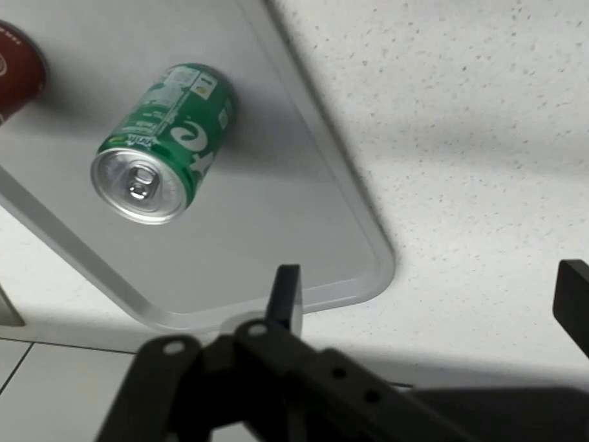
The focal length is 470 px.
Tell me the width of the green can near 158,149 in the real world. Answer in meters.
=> 0.05m
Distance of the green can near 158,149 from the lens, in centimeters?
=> 25cm
